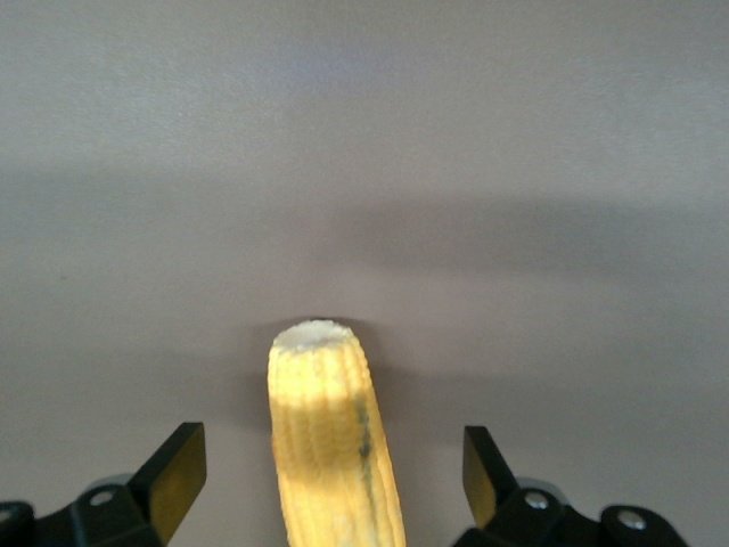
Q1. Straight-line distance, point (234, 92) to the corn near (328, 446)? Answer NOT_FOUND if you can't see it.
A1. Approx. 13.3 cm.

